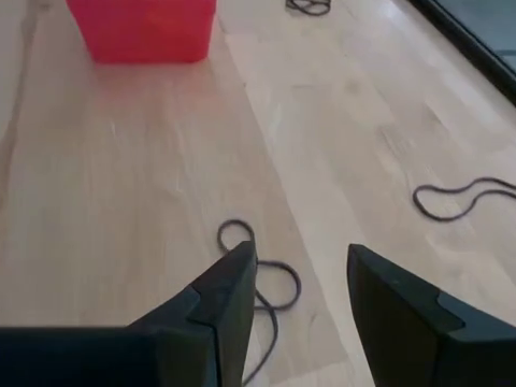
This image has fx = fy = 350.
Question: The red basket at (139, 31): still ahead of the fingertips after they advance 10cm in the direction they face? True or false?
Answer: True

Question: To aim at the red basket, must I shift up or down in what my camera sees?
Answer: Up

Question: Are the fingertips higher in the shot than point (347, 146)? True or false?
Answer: False

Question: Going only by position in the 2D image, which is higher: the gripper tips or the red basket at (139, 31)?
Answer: The red basket at (139, 31)

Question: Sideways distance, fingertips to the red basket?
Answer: Left: 13.0cm

